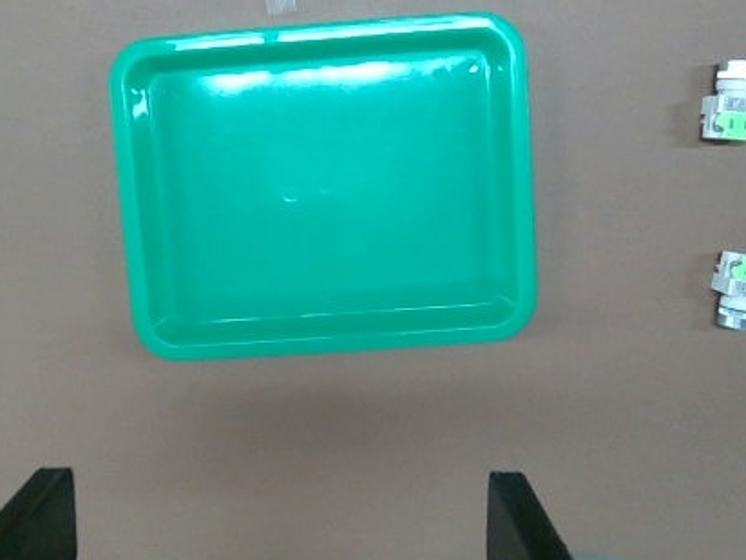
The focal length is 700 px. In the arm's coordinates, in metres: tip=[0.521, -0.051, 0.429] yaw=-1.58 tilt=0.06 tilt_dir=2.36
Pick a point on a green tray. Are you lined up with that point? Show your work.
Green tray: pixel (328, 176)
Spot straight below the gripper: (337, 228)
Error right in the image ≈ -0.006 m
Error up in the image ≈ 0.044 m
Image right, in the arm's axes = (cos(yaw), sin(yaw)) = (cos(-1.58), sin(-1.58)) = (-0.009, -1.000)
Image up, in the arm's axes = (-sin(yaw), cos(yaw)) = (1.000, -0.009)
Move = error right × image right + error up × image up = -0.006 × (-0.009, -1.000) + 0.044 × (1.000, -0.009) = (0.044, 0.006) m
New position = tip + move = (0.521, -0.051) + (0.044, 0.006) = (0.565, -0.045) m
Length of the move = √(0.044² + 0.006²) = 0.044 m
Lined up (within 0.02 m)? 0.044 ≥ 0.02, so no
